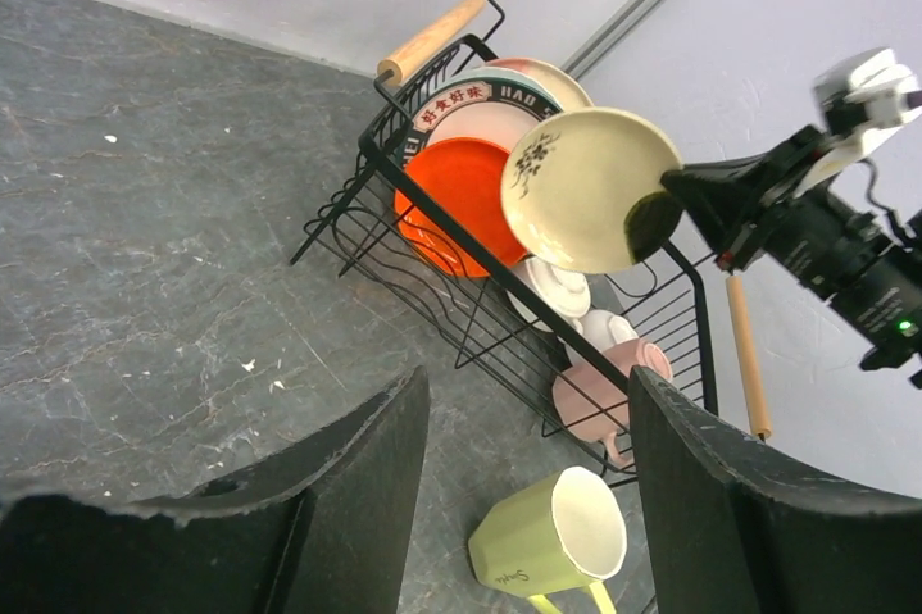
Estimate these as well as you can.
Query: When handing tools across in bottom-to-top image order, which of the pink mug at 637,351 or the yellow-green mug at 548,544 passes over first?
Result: the yellow-green mug
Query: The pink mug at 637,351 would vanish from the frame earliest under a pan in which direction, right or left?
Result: left
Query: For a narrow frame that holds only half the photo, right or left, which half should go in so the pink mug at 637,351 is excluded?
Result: left
